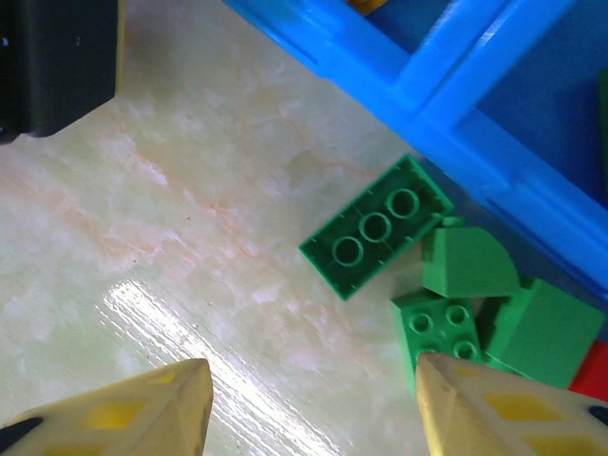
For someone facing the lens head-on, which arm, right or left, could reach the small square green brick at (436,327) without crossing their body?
left

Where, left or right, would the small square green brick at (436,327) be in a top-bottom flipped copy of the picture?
right

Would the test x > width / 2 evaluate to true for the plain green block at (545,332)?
yes

